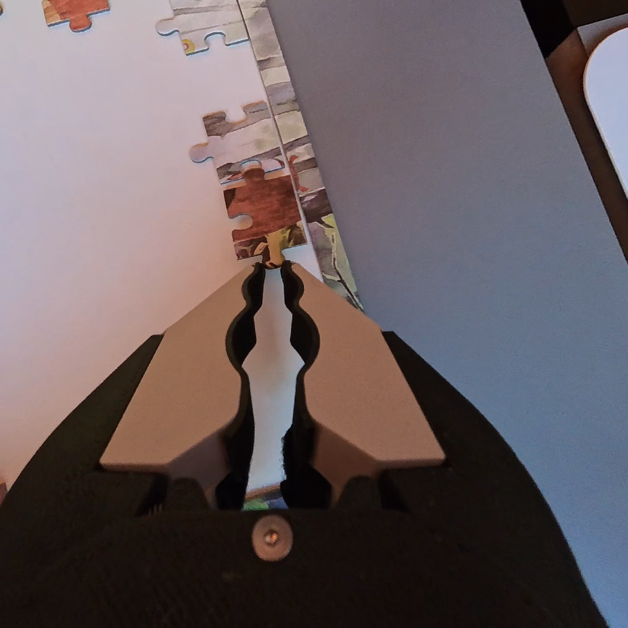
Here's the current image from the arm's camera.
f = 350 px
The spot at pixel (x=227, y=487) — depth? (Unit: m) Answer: 0.148 m.
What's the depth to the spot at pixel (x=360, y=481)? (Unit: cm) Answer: 6.3 cm.
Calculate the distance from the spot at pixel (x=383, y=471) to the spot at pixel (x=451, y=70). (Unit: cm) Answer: 18.8 cm.
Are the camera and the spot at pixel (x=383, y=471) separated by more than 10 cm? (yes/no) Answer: No.
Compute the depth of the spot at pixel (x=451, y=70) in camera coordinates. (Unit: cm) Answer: 17.0 cm.
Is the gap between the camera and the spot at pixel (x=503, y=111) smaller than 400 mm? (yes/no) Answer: Yes.
